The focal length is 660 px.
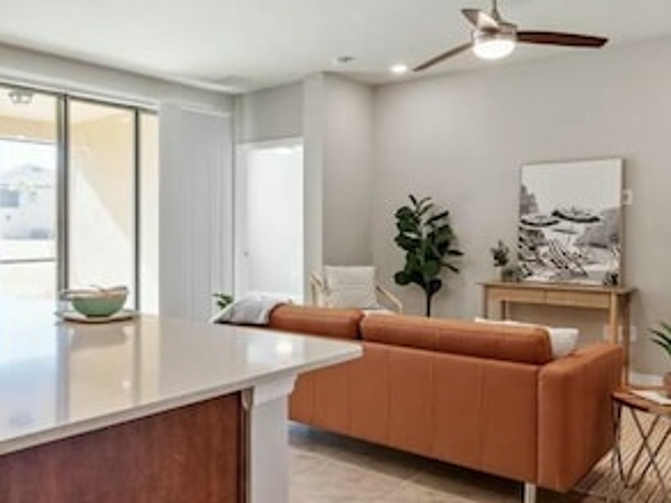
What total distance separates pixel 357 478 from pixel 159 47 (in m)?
3.56

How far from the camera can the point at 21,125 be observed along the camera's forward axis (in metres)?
5.37

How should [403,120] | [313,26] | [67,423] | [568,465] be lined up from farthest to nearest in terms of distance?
[403,120], [313,26], [568,465], [67,423]

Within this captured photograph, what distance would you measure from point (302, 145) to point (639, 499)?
4.25m

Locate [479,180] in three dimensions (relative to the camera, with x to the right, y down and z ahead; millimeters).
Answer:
(1270, -675, 6498)

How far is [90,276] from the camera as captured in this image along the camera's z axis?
19.5 feet

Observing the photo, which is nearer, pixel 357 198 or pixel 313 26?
pixel 313 26

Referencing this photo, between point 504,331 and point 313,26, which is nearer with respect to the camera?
point 504,331

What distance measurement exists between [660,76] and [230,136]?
3.87 meters

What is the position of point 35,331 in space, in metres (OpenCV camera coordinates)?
(-0.98, 0.26, 2.03)

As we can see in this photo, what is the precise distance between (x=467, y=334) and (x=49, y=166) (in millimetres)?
3994

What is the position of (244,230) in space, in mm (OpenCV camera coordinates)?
(-1023, -230, 7132)

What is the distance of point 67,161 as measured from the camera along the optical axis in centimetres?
553

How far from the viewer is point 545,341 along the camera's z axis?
10.2 ft

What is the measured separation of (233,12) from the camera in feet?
14.3

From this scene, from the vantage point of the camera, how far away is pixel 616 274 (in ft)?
19.1

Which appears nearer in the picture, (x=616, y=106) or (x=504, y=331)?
(x=504, y=331)

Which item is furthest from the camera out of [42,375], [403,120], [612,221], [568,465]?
[403,120]

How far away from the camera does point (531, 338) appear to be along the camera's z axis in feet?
10.2

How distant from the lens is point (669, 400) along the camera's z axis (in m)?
3.22

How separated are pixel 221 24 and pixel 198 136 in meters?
2.16

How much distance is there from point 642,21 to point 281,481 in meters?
4.73

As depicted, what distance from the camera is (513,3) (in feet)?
14.8
